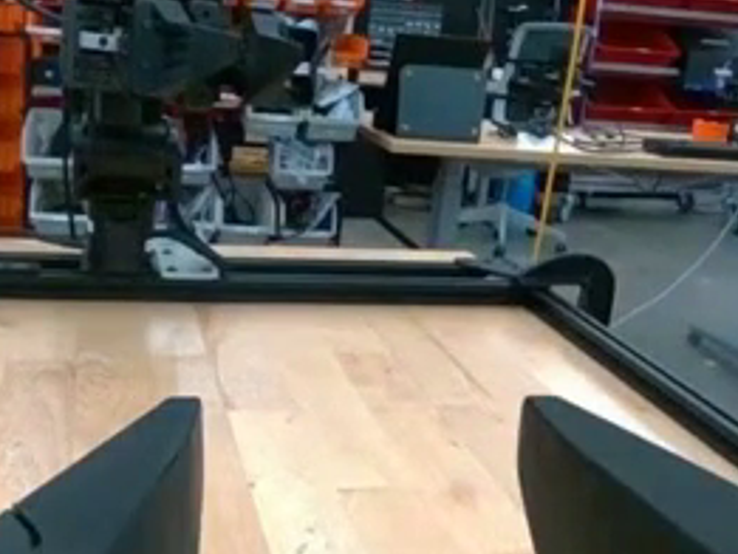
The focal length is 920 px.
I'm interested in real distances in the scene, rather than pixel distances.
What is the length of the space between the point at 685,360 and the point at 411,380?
284.2 centimetres

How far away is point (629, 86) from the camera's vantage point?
5.070m

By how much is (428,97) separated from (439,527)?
2086 millimetres

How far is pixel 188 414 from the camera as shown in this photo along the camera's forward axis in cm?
9.8

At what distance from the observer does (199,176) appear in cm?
239.3

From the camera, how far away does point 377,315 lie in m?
0.781

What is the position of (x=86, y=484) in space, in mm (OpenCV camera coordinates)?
(-25, 18, 77)

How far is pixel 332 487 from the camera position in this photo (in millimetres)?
494

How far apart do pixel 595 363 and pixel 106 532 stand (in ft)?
2.249

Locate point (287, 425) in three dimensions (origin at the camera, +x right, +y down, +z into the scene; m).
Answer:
(-0.052, 0.092, 0.559)

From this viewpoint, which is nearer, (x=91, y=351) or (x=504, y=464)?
(x=504, y=464)

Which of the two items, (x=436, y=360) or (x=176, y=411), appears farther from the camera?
(x=436, y=360)

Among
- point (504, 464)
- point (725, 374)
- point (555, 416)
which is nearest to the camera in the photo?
point (555, 416)

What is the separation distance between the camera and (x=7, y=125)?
100.21 inches

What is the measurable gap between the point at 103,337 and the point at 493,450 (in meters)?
0.296

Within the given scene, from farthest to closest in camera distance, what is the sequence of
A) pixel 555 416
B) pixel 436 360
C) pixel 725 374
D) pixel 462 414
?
pixel 725 374 > pixel 436 360 > pixel 462 414 > pixel 555 416

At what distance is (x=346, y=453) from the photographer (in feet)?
1.757

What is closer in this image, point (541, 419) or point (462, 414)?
point (541, 419)

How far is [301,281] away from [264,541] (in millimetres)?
382

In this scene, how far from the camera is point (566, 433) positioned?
93 millimetres

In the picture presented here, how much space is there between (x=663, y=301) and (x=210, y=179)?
224.3cm

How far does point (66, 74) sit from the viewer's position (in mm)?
551

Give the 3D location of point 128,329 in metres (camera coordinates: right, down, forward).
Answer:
(-0.186, 0.040, 0.686)
